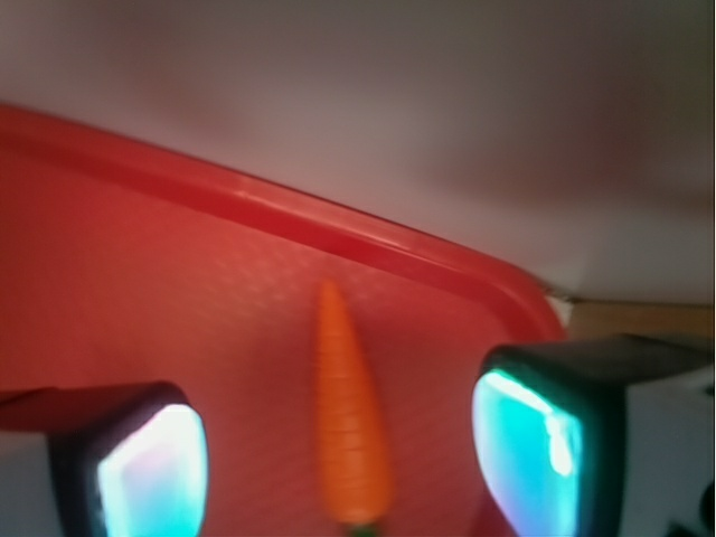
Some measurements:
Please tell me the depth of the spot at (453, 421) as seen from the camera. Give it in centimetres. From where the picture was taken, the spot at (453, 421) is about 17.0 centimetres away.
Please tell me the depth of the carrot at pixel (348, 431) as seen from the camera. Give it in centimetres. From where the picture was taken, the carrot at pixel (348, 431) is about 15.7 centimetres away.
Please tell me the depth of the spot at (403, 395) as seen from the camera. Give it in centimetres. From where the picture was taken, the spot at (403, 395) is about 16.9 centimetres away.
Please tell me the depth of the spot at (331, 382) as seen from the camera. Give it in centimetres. From where the picture was taken, the spot at (331, 382) is about 16.1 centimetres away.
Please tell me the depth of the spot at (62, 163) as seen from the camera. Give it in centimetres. From where the picture was taken, the spot at (62, 163) is about 15.6 centimetres away.
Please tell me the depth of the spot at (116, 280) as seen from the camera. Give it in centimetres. From where the picture was taken, the spot at (116, 280) is about 15.8 centimetres away.
